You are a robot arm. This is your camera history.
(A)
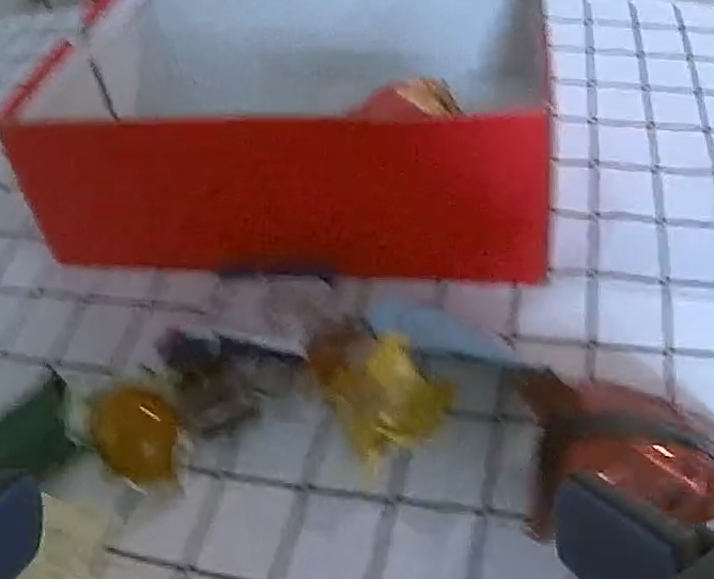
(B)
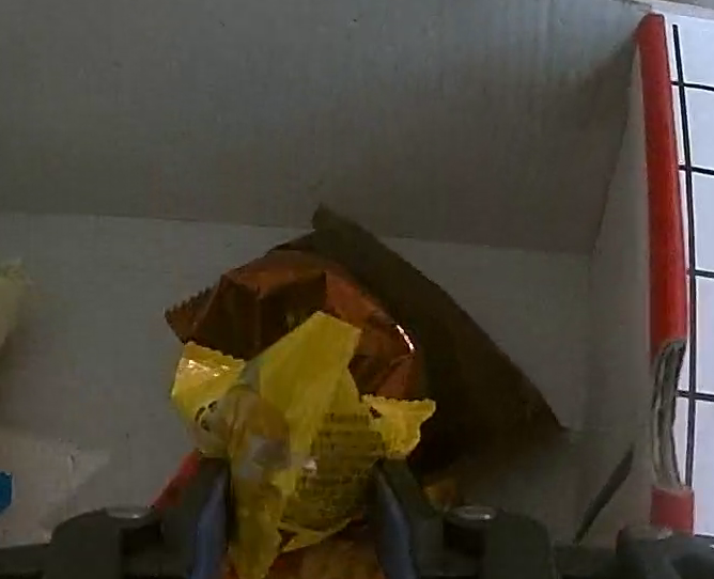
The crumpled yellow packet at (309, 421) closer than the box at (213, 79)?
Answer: yes
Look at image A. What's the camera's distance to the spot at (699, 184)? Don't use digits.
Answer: forty-four centimetres
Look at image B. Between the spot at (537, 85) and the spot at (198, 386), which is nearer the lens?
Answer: the spot at (198, 386)
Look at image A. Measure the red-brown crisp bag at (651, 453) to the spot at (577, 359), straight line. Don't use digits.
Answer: ten centimetres
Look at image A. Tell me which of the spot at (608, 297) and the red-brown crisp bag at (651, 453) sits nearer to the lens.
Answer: the red-brown crisp bag at (651, 453)
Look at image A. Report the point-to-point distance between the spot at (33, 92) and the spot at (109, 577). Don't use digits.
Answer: twenty-six centimetres
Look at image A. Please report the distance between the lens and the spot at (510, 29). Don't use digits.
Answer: fifty-one centimetres
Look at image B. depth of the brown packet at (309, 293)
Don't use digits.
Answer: twenty centimetres
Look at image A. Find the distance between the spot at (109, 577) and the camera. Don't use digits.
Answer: thirty-one centimetres
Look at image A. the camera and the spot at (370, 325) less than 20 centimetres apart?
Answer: no
